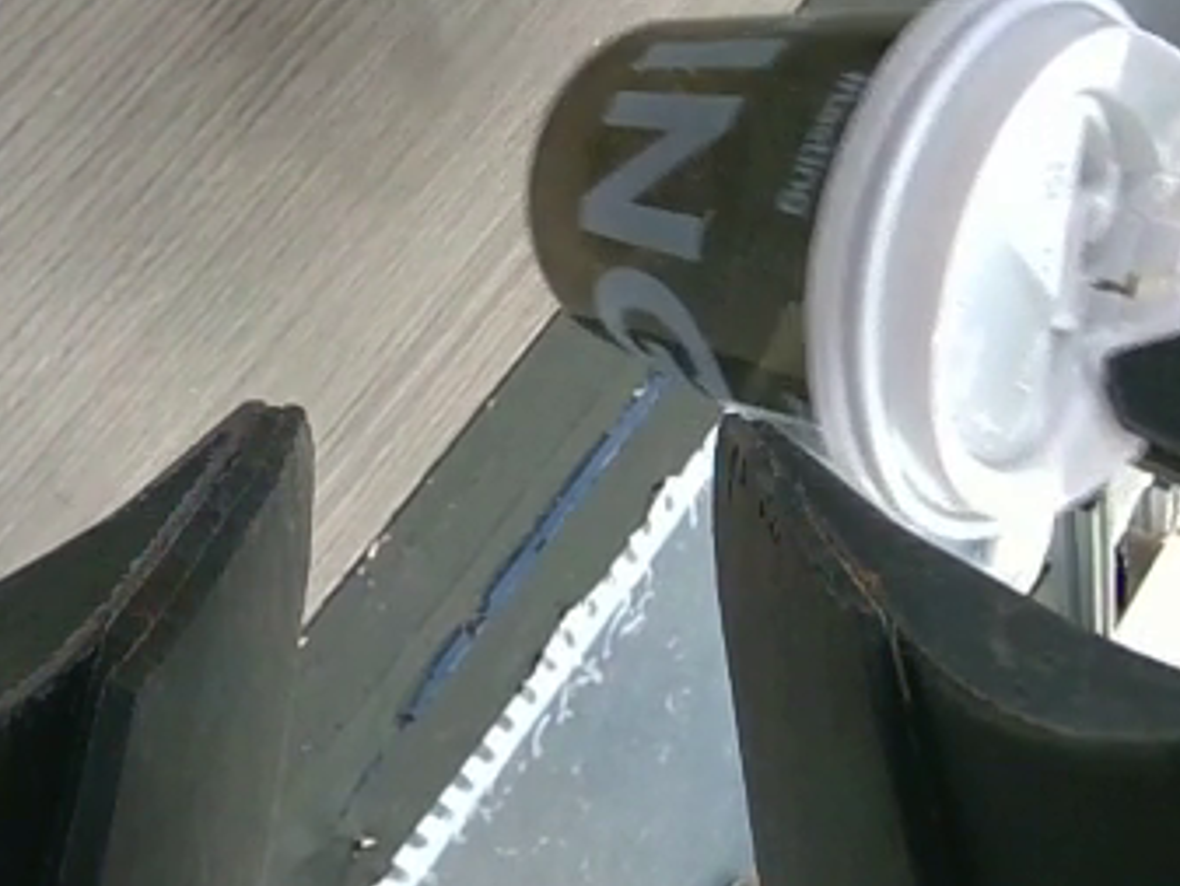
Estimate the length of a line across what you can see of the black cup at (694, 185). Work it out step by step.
Actual size ≈ 6.0 cm
Edge pixels: (652, 359), (735, 19)
Size in the image = √((735 - 652)² + (359 - 19)²) = 350 px
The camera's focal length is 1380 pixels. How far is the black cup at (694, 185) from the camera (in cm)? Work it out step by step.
Distance = focal length · actual size / size in the image = 1380 · 6.0 / 350 = 23.7 cm
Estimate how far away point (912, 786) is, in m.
0.07
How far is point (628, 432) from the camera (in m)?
0.42
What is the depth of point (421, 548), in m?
0.37
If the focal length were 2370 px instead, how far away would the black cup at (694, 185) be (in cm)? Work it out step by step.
Distance = focal length · actual size / size in the image = 2370 · 6.0 / 350 = 40.6 cm
